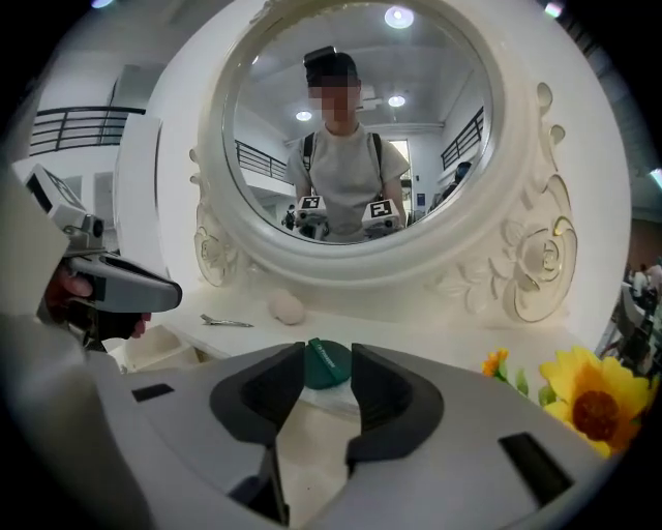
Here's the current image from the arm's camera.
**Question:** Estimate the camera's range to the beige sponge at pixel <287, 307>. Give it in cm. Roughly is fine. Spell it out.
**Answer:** twenty centimetres

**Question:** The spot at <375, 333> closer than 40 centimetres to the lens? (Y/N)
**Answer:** Y

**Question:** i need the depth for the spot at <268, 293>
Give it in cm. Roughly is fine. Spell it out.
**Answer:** twenty-five centimetres

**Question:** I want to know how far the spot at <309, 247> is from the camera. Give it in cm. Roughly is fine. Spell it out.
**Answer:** nineteen centimetres

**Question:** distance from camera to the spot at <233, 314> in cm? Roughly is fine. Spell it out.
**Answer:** twenty-two centimetres

